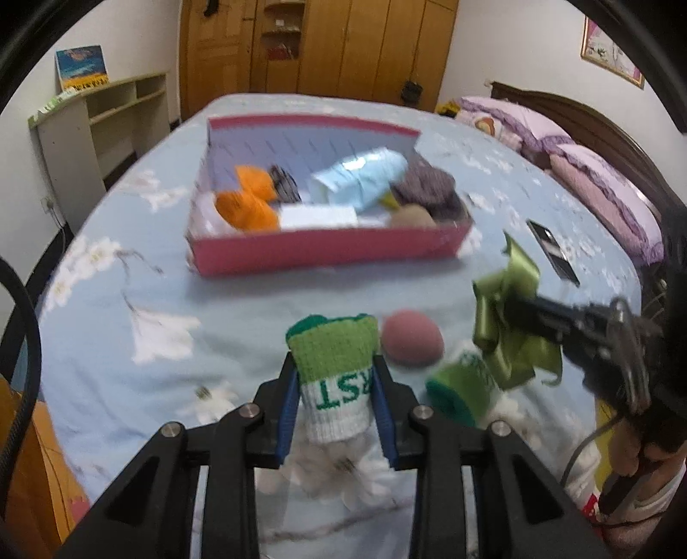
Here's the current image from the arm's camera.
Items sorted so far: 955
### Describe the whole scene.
A bedroom with a bed covered in a light blue floral sheet, where a pink-edged box holds several soft, colourful items. In front of it, a black gripper has its fingers around a green and white knitted item, near a pink rounded object and a shiny green ribbon. Wooden wardrobe doors, a small shelf unit and pillows are visible in the background.

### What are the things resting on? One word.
Bed

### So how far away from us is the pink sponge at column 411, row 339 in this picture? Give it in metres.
About 0.179 m.

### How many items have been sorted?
So far, 955 items have been sorted.

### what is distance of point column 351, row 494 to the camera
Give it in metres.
About 0.119 m.

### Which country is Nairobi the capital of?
Kenya

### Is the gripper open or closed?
Partly open, around a cloth item

